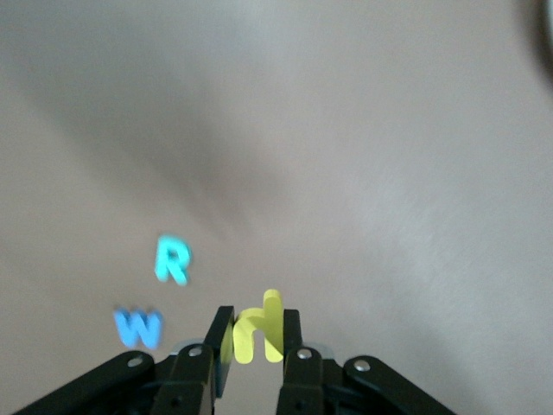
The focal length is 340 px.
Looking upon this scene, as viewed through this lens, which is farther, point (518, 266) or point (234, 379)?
point (234, 379)

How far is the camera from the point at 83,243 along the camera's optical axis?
0.275 metres

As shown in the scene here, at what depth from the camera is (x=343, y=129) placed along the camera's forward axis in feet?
0.795

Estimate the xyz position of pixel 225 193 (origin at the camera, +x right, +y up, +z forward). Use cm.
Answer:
(-4.1, 1.4, 25.9)

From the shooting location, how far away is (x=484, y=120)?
236 mm

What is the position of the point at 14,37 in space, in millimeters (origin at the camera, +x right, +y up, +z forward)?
(-189, 124, 238)

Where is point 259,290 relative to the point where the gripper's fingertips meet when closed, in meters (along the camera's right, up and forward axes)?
(-0.006, -0.003, 0.113)

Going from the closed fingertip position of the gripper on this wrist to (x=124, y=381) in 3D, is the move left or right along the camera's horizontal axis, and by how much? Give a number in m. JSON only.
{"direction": "left", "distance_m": 0.036}

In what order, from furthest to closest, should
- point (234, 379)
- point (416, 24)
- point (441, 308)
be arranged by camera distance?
point (234, 379), point (441, 308), point (416, 24)

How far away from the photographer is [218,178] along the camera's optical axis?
0.256m

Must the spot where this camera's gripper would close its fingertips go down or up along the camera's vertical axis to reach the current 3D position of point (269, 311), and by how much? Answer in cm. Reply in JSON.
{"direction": "up", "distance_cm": 1.9}

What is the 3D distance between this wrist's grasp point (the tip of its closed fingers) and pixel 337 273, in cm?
12.1

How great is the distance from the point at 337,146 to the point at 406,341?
17.5 centimetres

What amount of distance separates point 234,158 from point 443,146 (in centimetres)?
15.3

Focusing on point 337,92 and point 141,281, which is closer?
point 337,92

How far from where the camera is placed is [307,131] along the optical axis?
244 mm

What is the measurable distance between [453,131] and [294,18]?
137mm

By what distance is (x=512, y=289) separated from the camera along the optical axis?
0.872 ft

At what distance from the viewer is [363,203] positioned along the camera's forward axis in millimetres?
255

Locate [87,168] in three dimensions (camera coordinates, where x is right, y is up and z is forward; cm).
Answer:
(-14.9, 3.4, 25.9)

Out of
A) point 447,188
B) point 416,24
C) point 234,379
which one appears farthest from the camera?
point 234,379

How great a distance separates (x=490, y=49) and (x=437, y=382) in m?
0.267

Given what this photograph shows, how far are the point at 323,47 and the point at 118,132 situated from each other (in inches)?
6.39

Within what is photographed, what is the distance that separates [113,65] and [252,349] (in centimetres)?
21.8

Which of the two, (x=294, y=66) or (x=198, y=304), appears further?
(x=198, y=304)

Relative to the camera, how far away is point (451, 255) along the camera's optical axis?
0.858ft

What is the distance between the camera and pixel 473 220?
0.833ft
